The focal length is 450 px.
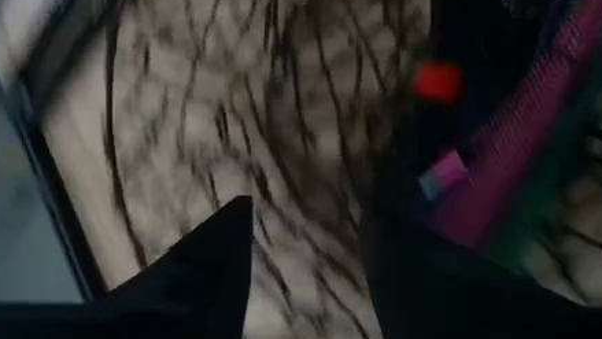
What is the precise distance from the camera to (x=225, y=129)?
13.98 inches

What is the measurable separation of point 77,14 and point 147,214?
0.231 m

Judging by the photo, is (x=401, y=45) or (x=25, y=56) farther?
(x=25, y=56)

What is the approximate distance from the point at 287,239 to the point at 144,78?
20.5cm

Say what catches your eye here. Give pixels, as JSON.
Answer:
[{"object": "purple cable", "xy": [543, 85]}]

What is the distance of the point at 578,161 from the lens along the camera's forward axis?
9.21 inches

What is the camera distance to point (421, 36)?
27.2 centimetres

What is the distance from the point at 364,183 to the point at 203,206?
14.7 centimetres

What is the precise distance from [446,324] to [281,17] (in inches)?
11.43

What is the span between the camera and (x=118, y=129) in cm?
42.8

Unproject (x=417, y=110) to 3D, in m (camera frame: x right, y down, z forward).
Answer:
(0.071, -0.036, 0.275)

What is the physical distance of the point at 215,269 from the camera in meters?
0.069

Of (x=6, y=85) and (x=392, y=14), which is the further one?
(x=6, y=85)

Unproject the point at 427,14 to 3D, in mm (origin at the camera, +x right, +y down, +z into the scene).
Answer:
(77, -95, 271)

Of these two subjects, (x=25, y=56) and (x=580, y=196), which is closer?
(x=580, y=196)

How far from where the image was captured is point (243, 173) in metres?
0.349

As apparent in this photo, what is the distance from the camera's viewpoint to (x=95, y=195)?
1.490 ft

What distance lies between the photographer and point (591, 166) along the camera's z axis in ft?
0.767
